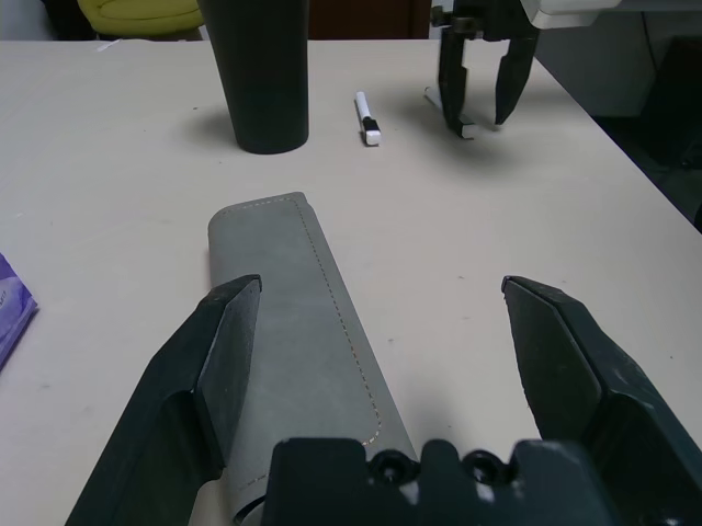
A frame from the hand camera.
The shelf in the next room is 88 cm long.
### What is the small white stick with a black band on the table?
A marker pen

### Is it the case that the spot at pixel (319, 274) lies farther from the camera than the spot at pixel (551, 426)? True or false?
true

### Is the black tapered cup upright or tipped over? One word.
Upright

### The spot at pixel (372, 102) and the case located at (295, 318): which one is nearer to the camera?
the case located at (295, 318)

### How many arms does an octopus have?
An octopus has eight arms.

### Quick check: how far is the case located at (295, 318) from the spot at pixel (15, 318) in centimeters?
13.1 cm

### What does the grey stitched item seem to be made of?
Leather or faux leather

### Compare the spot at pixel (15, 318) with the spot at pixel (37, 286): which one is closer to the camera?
the spot at pixel (15, 318)

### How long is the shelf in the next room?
The shelf in the next room is 88 cm long.

